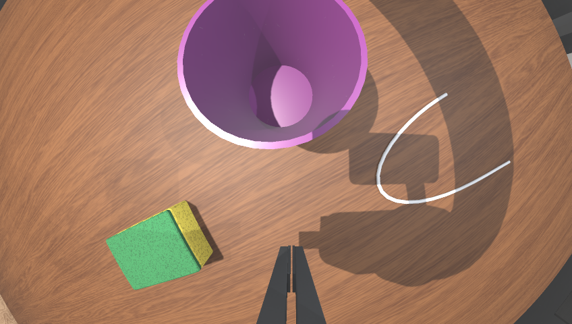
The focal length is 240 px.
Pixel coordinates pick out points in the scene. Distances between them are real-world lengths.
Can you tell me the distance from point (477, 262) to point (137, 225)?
1.234ft

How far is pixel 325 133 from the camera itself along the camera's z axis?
0.673 feet

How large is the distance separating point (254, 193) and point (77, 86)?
25.9 cm

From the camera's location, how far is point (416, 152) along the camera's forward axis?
0.204 meters

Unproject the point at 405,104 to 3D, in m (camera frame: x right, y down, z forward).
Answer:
(0.112, -0.054, 0.201)

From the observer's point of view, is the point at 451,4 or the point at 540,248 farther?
the point at 540,248

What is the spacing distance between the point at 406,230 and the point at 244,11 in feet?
0.752

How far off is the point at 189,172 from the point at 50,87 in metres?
0.266

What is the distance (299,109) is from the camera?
0.200 meters

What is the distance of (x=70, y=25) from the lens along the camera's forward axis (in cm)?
20.0

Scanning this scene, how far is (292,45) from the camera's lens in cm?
16.0

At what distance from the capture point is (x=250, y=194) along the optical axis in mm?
211

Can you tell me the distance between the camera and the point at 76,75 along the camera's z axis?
20.6 centimetres

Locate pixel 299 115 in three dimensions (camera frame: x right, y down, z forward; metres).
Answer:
(0.012, -0.040, 0.200)

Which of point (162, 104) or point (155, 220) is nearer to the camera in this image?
point (155, 220)

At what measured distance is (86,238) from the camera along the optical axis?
0.222 meters
